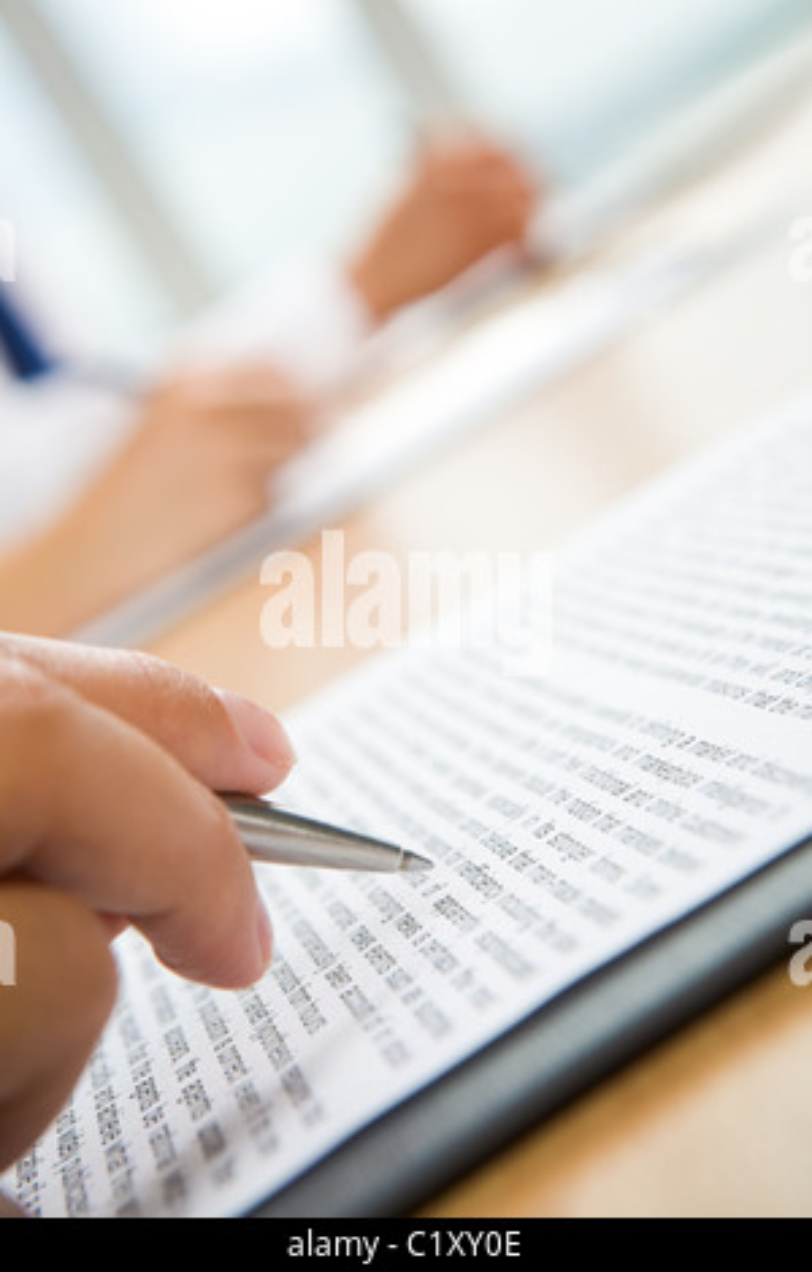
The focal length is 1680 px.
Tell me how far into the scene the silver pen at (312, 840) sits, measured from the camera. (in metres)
~0.269 m
